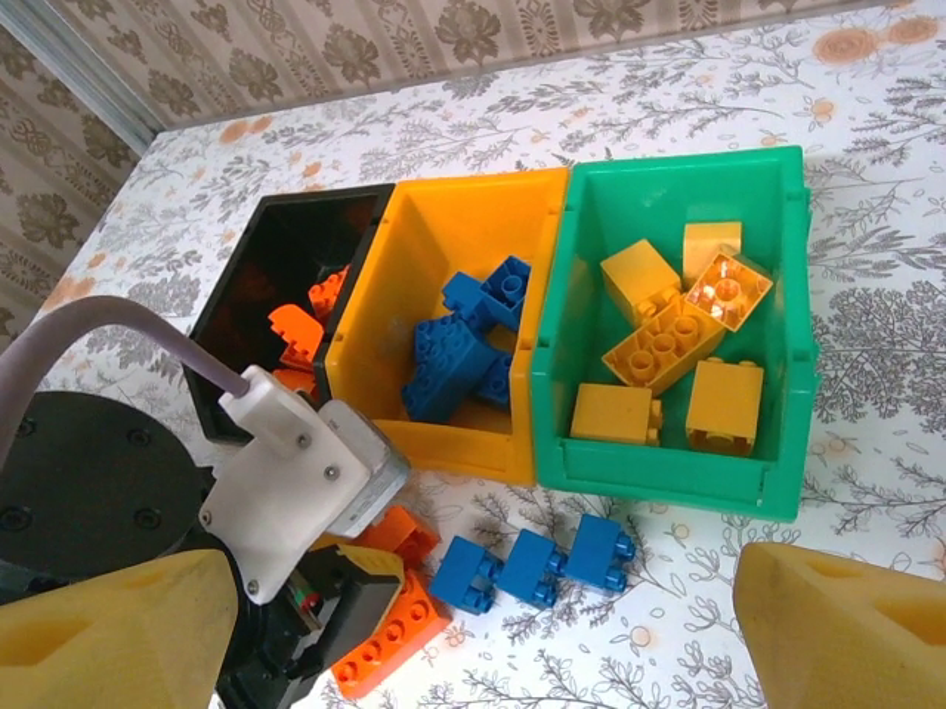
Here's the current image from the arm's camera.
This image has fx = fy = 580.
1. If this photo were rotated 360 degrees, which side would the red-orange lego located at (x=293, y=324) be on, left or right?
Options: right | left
left
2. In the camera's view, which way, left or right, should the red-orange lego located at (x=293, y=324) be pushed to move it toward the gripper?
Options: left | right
right
